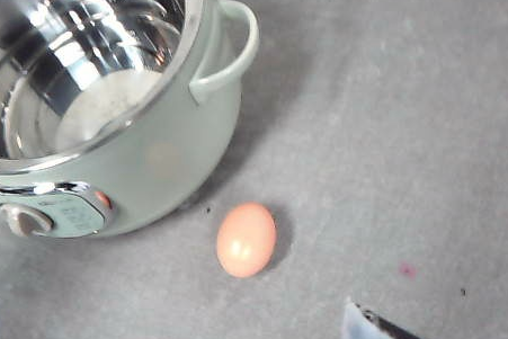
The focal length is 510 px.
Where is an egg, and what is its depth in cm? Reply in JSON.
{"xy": [246, 234], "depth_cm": 36.5}
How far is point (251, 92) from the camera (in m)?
0.455
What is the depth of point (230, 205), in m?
0.419
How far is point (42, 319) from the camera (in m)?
0.431
